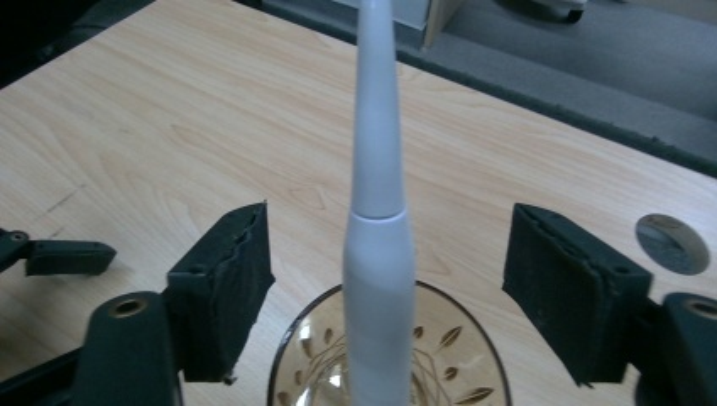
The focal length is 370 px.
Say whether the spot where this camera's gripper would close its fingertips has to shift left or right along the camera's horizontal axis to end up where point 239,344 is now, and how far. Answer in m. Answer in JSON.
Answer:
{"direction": "left", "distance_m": 0.033}

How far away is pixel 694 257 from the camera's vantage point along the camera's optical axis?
0.26m

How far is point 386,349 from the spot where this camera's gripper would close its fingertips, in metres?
0.04

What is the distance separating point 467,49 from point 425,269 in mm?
1348

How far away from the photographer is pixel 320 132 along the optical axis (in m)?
0.31

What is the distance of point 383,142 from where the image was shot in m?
0.07

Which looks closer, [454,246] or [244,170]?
[454,246]

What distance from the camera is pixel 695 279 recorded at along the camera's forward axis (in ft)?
0.82

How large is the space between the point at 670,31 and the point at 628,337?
2.04 meters

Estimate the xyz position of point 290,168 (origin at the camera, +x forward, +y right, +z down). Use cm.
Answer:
(28.8, -5.3, -2.7)

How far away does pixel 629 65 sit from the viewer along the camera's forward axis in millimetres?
1371

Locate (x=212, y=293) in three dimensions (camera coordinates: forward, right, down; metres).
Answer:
(0.065, -0.026, 0.016)

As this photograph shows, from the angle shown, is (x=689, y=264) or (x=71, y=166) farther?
(x=71, y=166)

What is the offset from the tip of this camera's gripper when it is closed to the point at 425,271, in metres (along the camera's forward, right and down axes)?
(0.134, 0.036, 0.040)

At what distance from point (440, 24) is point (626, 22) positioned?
2.705 feet

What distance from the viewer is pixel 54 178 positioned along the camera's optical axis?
276 mm

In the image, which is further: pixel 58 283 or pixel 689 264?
pixel 689 264

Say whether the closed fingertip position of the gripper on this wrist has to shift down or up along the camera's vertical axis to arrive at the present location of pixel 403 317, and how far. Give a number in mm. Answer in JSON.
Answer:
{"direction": "down", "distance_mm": 23}

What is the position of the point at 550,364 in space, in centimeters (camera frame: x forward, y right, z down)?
(21.7, 11.5, 9.6)

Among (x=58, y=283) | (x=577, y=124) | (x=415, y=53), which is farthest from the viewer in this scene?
(x=415, y=53)

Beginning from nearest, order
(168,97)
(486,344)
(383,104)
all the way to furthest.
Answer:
(383,104) < (486,344) < (168,97)

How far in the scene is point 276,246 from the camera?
0.825ft

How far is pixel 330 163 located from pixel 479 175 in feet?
0.39

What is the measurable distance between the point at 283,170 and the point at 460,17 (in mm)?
1496

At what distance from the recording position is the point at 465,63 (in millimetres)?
1338

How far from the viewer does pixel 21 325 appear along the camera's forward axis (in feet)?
0.71

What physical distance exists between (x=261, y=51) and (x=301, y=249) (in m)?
0.23
